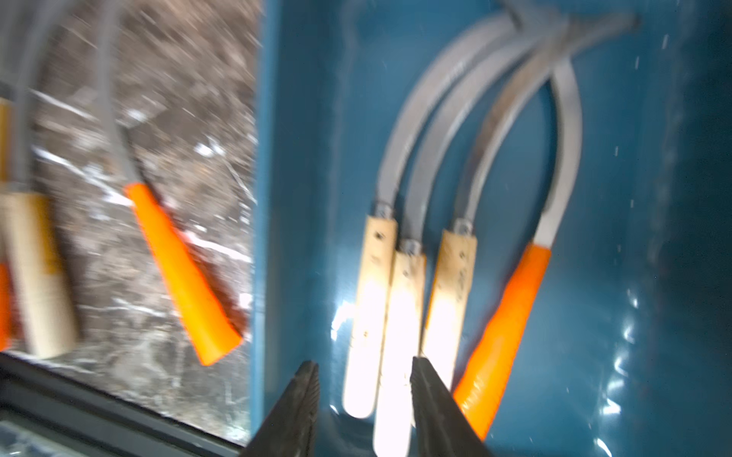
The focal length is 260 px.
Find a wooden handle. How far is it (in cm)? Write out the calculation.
Position in the image: (456, 259)
Edges: (429, 306), (464, 313)
Size in the image = sqrt((464 - 429)**2 + (313 - 306)**2) = 36 px
Actual size ~ 2.2 cm
Depth = focal length * actual size / size in the image = 260 * 2.2 / 36 = 15.9 cm
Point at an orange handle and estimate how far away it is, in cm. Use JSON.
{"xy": [479, 392], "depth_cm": 17.1}
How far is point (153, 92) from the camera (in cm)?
20.5
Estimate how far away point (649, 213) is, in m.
0.16
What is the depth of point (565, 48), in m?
0.16
